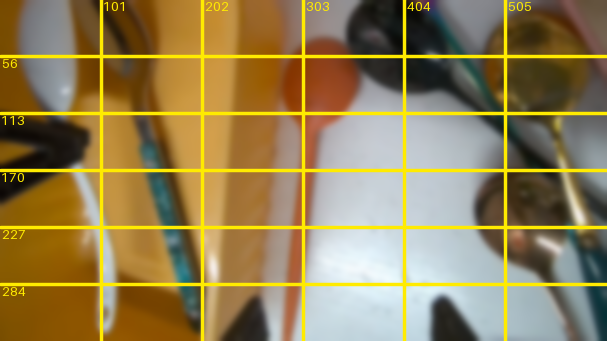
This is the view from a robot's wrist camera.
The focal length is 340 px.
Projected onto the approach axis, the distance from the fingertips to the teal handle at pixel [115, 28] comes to 134 millimeters.
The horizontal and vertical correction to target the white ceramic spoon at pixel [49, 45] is 133 millimeters to the left and 47 millimeters up.
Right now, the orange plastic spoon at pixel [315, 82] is 105 millimeters from the gripper tips.
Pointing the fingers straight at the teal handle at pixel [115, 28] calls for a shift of 132 millimeters to the left and 44 millimeters up.
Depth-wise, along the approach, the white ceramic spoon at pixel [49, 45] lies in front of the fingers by 88 millimeters.
